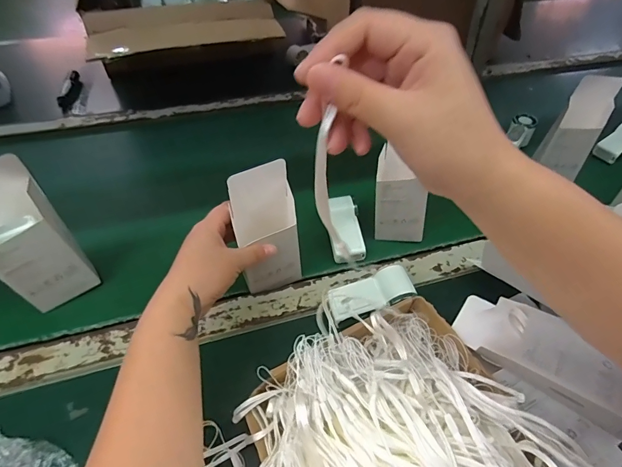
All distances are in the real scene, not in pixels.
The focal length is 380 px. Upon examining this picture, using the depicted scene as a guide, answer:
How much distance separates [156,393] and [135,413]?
1.6cm

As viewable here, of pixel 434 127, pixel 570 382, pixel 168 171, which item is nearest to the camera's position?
pixel 434 127

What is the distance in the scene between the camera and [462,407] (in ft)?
0.937

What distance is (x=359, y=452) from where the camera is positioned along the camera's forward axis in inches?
10.39

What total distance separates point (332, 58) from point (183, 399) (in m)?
0.244

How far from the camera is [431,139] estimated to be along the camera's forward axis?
0.576 ft

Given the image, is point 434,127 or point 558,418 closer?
point 434,127

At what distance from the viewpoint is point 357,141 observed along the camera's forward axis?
0.689 ft

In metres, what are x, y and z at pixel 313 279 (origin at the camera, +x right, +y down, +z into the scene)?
(0.005, 0.054, 0.453)

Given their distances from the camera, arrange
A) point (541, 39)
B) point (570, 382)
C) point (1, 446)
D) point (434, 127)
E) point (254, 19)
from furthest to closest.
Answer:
point (541, 39) > point (254, 19) > point (1, 446) > point (570, 382) > point (434, 127)

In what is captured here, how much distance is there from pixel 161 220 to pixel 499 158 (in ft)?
1.542

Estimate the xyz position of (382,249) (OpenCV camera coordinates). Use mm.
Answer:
(95, 21, 495)

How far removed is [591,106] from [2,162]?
68.2cm

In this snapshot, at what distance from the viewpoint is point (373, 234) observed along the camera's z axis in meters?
0.497

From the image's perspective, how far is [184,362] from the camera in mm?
292

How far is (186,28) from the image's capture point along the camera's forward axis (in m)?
0.730

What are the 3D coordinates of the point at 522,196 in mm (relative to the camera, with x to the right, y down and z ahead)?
(111, -19, 191)

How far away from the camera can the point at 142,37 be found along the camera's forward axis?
70.3cm

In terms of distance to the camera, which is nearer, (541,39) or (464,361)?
(464,361)

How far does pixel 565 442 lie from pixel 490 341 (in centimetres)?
9.3

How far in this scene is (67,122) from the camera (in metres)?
0.684

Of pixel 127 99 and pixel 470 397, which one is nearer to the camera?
pixel 470 397

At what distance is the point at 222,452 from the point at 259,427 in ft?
0.151
